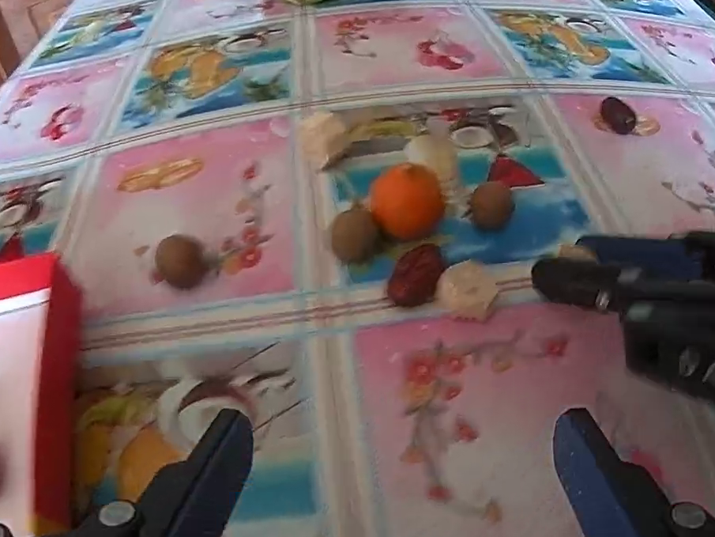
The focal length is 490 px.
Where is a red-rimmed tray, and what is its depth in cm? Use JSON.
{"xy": [13, 364], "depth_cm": 16.3}
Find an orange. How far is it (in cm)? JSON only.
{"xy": [404, 200], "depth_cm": 20.0}
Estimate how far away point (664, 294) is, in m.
0.128
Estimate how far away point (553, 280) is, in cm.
17.7
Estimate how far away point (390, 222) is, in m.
0.203
